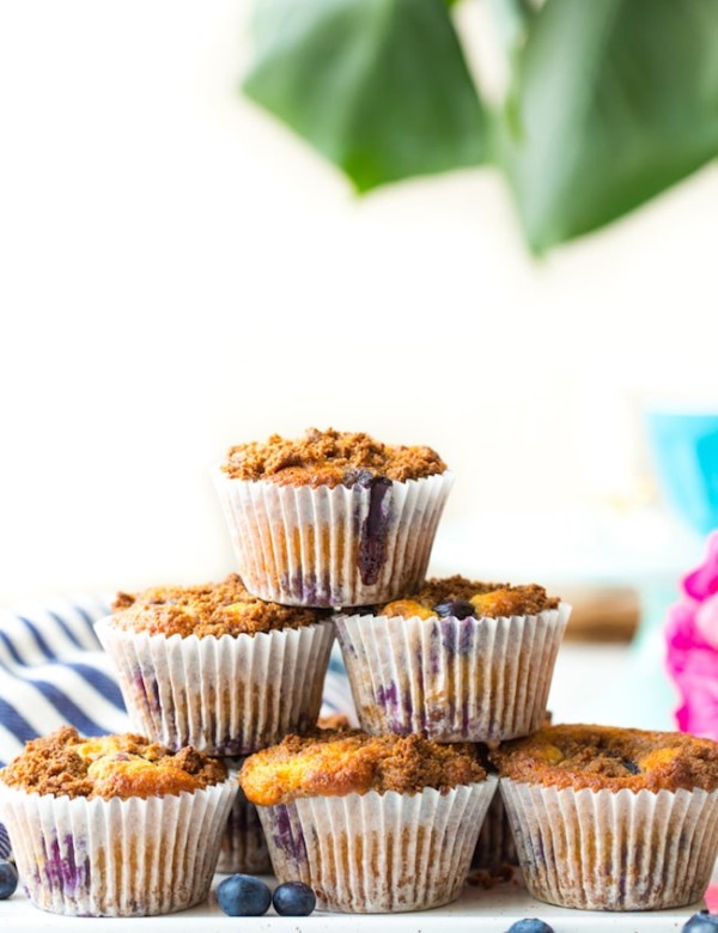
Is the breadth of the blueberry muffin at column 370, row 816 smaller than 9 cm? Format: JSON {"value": true}
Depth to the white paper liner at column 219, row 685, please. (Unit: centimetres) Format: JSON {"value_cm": 62.3}
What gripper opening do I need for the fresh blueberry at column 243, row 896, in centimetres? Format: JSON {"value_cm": 1.4}
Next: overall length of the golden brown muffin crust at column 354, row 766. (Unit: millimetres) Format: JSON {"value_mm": 64}
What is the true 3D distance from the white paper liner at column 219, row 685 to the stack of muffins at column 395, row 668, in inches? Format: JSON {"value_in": 2.0}
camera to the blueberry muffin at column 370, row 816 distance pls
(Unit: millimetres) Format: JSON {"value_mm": 593}
